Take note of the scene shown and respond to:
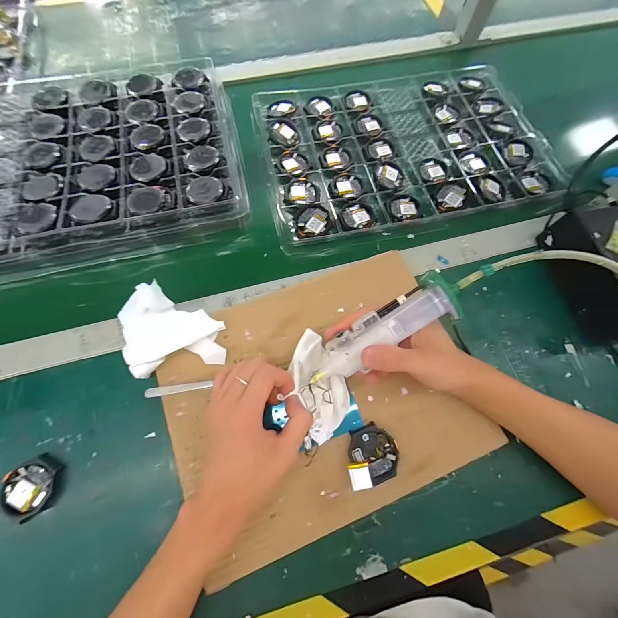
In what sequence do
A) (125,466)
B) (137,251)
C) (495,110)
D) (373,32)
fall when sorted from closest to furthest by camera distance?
(125,466) < (137,251) < (495,110) < (373,32)

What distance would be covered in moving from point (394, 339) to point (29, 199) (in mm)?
470

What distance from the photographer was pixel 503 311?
0.35 meters

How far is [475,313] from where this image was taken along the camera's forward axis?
34.9 cm

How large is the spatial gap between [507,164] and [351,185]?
246mm

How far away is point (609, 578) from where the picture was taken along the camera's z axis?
2.663 ft

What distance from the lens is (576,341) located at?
34.1 cm

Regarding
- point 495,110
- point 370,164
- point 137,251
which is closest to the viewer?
point 137,251

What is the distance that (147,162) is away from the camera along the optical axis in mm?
381

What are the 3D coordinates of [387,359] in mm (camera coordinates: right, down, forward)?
(64, 41, 230)

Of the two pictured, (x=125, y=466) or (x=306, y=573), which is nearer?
(x=306, y=573)

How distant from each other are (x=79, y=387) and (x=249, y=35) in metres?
0.69

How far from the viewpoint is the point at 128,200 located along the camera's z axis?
35.2cm

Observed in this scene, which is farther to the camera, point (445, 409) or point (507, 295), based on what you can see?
point (507, 295)

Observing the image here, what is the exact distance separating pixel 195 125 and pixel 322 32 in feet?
1.27

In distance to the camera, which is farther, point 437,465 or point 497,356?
point 497,356

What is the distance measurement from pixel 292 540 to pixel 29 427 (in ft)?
0.98

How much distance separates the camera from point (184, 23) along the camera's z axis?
56.2 centimetres

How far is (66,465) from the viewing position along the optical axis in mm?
292

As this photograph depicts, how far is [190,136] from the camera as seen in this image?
0.40 meters

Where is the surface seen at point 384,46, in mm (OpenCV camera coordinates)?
(151, -526, 562)

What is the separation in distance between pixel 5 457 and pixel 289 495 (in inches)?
11.62

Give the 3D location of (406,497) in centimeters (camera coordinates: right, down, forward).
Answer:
(10.0, 19.1, 28.5)
